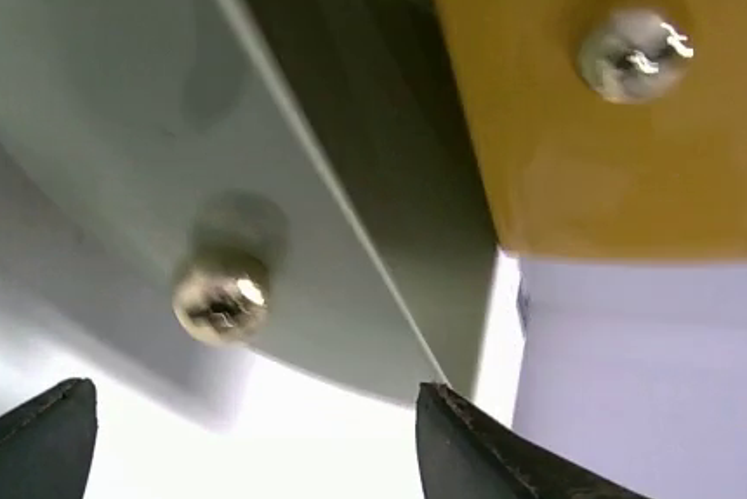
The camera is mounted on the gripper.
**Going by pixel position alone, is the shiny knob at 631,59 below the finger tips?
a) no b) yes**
a

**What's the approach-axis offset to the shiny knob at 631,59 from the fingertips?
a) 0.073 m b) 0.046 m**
b

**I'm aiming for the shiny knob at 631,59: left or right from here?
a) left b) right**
b

